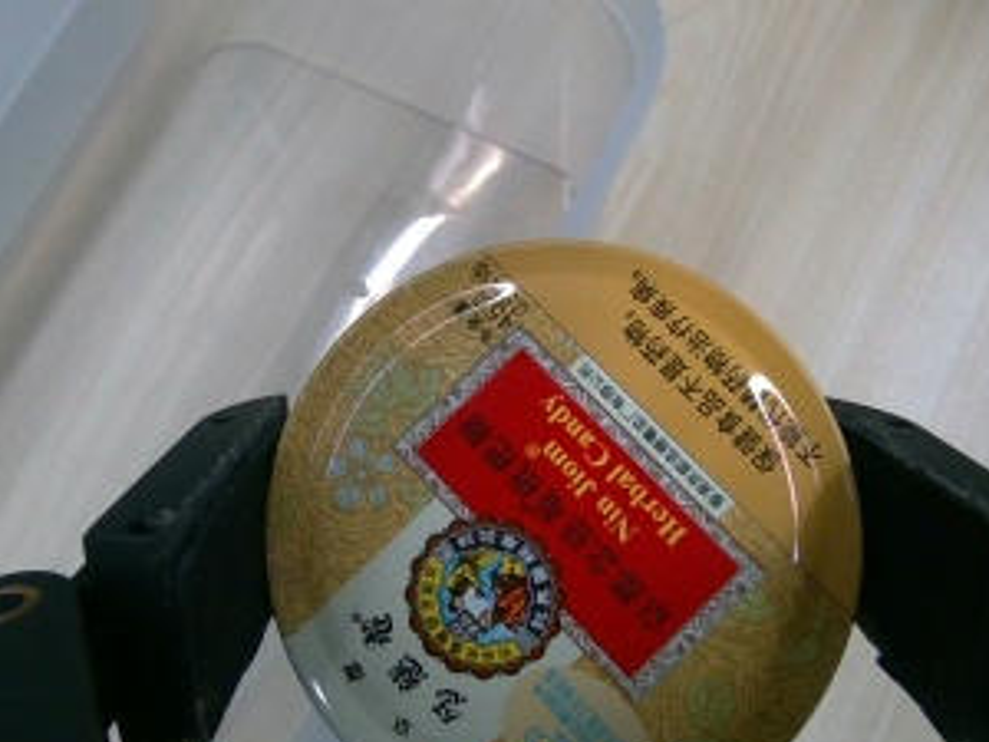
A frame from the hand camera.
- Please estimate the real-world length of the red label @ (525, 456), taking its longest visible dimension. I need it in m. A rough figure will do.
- 0.03 m.
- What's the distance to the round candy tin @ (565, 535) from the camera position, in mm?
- 80 mm.
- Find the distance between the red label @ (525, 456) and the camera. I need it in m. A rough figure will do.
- 0.08 m.
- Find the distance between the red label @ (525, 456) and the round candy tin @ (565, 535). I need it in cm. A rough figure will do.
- 1 cm.
